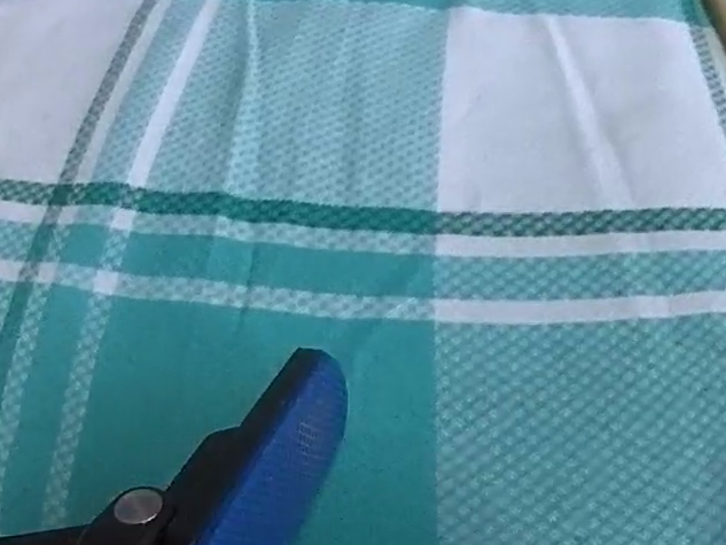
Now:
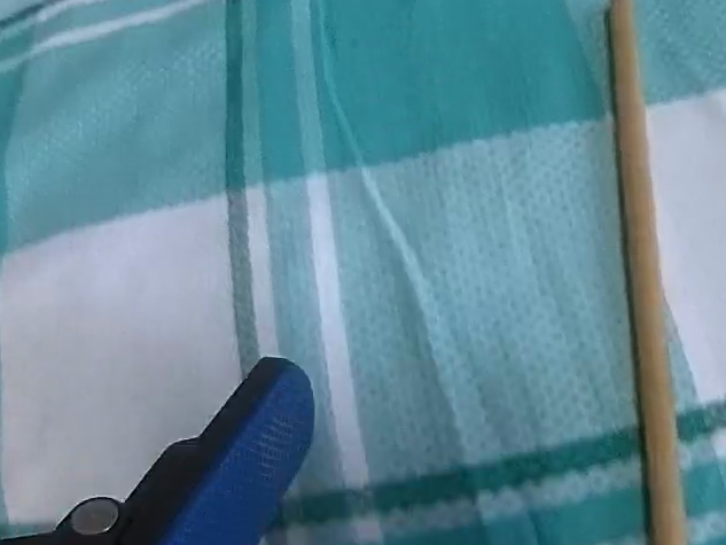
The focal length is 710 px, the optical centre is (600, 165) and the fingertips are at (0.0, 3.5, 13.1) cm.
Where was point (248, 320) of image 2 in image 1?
[119, 65]
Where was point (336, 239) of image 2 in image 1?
[209, 33]
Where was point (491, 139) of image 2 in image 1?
[353, 1]
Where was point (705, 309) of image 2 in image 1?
[471, 145]
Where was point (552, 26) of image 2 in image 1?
out of view
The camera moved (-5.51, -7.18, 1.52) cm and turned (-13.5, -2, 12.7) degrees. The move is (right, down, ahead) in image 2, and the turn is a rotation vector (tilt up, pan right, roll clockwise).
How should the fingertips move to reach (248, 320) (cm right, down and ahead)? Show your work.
Same point in image 1: (119, 65)
Lens distortion: large, but it has little effect on this depth
Corrected for the turn = (119, 65) rotated by (13.5, 2, -12.7) degrees = (105, 3)
Parallax in y = 3 - 320 = -317 px
Pixels from centre = 3 - 165 = -162 px
Depth = (focal length × move down - pixels from centre × move ahead) / parallax = (710 × (-7.18) - (-162) × 1.52) / (-317) = (-5097.8 - (-246.24)) / (-317) = -4851.56 / (-317) = 15.3 cm
Right of the camera ≈ -8.5 cm
Down from the camera ≈ 3.7 cm
From the fingertips = (right, down, depth) - fingertips = (-8.5, 3.7, 15.3) - (0.0, 3.5, 13.1) = (-8.5, 0.2, 2.2) cm
Between the fingers? no
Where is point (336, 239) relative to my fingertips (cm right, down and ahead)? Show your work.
Same point in image 1: (209, 33)
Lens distortion: large, but it has little effect on this depth
Corrected for the turn = (209, 33) rotated by (13.5, 2, -12.7) degrees = (180, -52)
Parallax in y = -52 - 239 = -291 px
Pixels from centre = -52 - 165 = -217 px
Depth = (focal length × move down - pixels from centre × move ahead) / parallax = (710 × (-7.18) - (-217) × 1.52) / (-291) = (-5097.8 - (-329.84)) / (-291) = -4767.96 / (-291) = 16.4 cm
Right of the camera ≈ -6.4 cm
Down from the camera ≈ 1.8 cm
From the fingertips = (right, down, depth) - fingertips = (-6.4, 1.8, 16.4) - (0.0, 3.5, 13.1) = (-6.4, -1.7, 3.3) cm
Between the fingers? no
